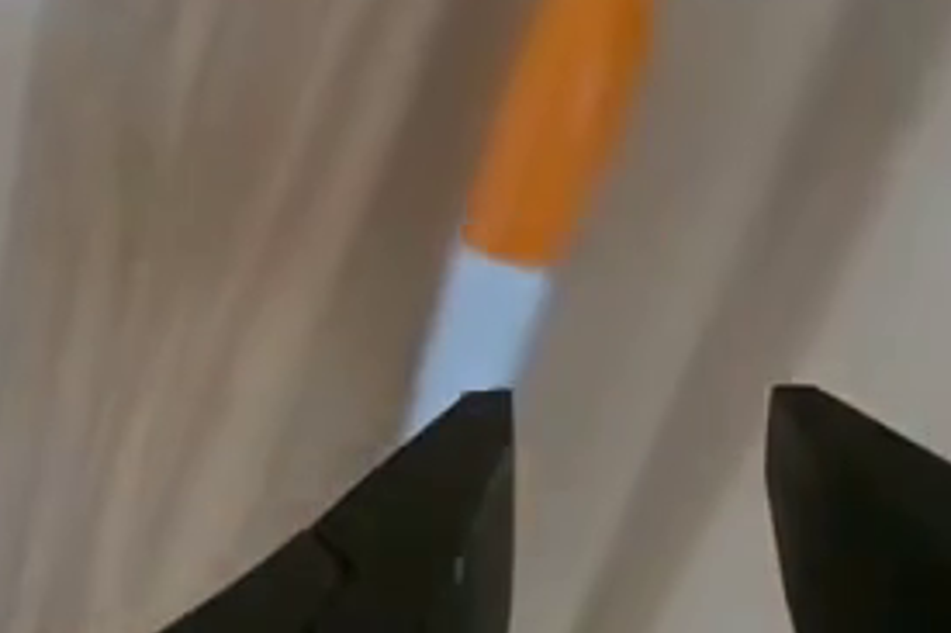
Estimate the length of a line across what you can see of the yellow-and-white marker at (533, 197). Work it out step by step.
Actual span: about 1.3 cm
Endpoints: (477, 177), (581, 215)
Span in pixels = sqrt((581 - 477)^2 + (215 - 177)^2) = 111 px
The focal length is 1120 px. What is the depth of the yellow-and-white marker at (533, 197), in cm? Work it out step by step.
Depth = focal length * actual span / span in pixels = 1120 * 1.3 / 111 = 13.1 cm
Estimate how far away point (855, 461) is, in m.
0.088
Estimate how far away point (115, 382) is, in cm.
13.5
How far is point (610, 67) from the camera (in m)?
0.129
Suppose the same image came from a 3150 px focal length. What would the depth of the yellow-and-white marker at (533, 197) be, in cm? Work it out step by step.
Depth = focal length * actual span / span in pixels = 3150 * 1.3 / 111 = 36.9 cm
